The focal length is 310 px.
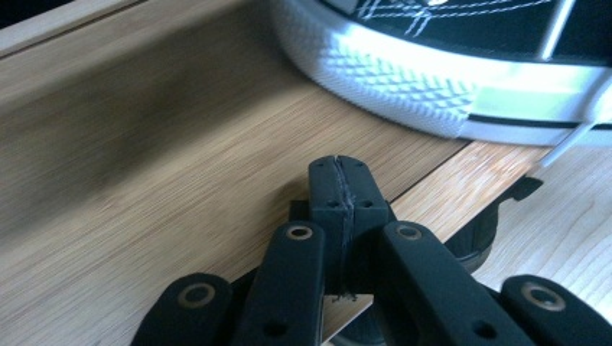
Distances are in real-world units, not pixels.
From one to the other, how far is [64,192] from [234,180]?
66 mm

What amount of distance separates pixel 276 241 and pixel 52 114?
0.135 metres

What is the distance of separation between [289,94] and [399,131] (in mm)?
51

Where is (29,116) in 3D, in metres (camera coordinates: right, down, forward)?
(-0.123, -0.025, 0.139)

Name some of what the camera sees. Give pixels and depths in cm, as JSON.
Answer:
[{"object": "textured white toe bumper", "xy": [403, 87], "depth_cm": 11.7}]

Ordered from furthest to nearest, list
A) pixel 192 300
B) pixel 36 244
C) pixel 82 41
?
pixel 82 41, pixel 36 244, pixel 192 300

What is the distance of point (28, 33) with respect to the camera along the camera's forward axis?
6.42 inches

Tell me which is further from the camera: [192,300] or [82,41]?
[82,41]

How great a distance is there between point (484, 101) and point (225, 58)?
11.7 cm

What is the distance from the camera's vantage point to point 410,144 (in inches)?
4.96

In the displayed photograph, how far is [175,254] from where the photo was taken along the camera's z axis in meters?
0.105

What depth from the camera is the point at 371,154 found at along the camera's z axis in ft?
0.408

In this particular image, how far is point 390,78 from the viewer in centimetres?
11.8

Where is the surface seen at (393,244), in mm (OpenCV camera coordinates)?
(19, 15, 66)

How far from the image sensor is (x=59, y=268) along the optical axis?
0.340 ft

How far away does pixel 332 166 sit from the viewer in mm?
98

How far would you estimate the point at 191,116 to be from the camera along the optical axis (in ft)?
0.448
